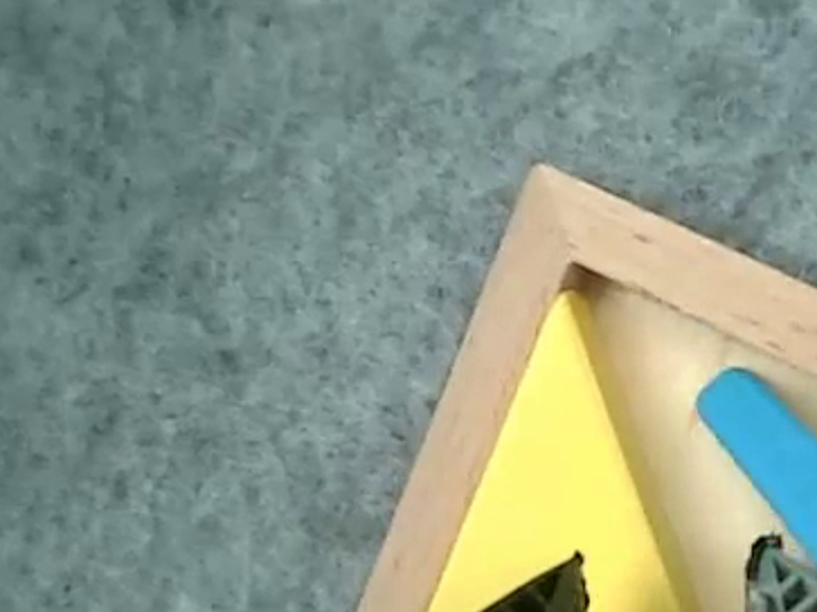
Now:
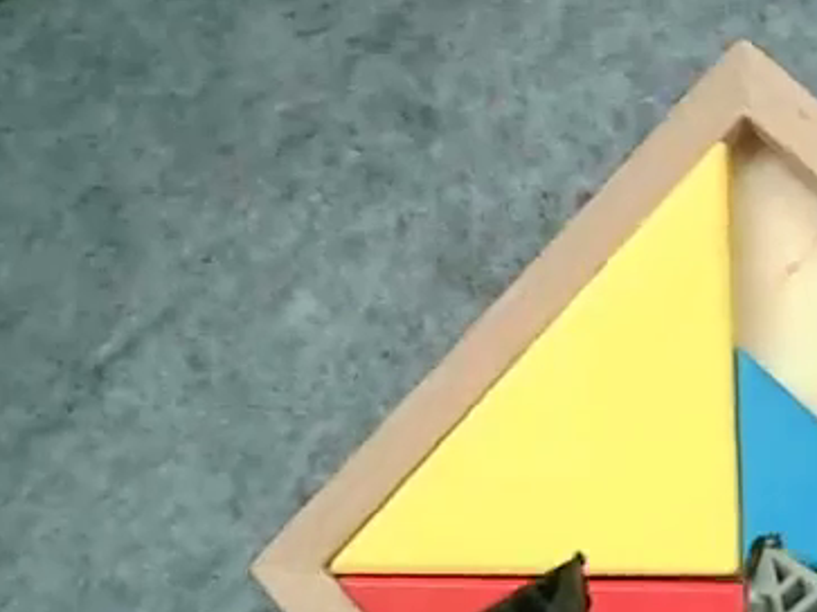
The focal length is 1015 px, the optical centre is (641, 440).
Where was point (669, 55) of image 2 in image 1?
[467, 196]
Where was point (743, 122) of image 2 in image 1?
[575, 267]
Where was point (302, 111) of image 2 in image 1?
[95, 390]
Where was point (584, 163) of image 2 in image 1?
[417, 358]
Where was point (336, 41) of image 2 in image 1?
[97, 298]
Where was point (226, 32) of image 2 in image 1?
out of view
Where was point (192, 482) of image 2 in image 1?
out of view
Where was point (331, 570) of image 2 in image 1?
out of view
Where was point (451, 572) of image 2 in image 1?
out of view
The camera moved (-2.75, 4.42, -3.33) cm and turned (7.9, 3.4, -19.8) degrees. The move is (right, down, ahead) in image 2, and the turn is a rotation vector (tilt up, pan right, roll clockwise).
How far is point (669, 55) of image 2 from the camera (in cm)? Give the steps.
Match in image 1: (467, 196)
Lens distortion: small
With the camera's turn undone = (467, 196) rotated by (-7.9, -3.4, 19.8) degrees = (479, 282)
Disparity in y = 282 − 55 = 227 px
Pixels from centre = 282 − 440 = -158 px
Depth = (focal length × move down − pixels from centre × move ahead) / disparity = (1015 × 4.42 − (-158) × (-3.33)) / 227 = (4486.3 − 526.14) / 227 = 3960.16 / 227 = 17.4 cm
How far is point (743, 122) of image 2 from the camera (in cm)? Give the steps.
Match in image 1: (575, 267)
Lens distortion: small
With the camera's turn undone = (575, 267) rotated by (-7.9, -3.4, 19.8) degrees = (555, 383)
Disparity in y = 383 − 122 = 261 px
Pixels from centre = 383 − 440 = -57 px
Depth = (focal length × move down − pixels from centre × move ahead) / disparity = (1015 × 4.42 − (-57) × (-3.33)) / 261 = (4486.3 − 189.81) / 261 = 4296.49 / 261 = 16.5 cm
